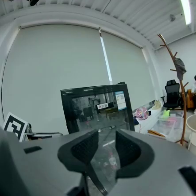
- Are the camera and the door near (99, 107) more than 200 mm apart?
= yes
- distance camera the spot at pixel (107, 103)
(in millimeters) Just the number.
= 346
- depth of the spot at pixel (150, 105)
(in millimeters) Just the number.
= 1898
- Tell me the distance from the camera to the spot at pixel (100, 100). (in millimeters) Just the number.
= 334
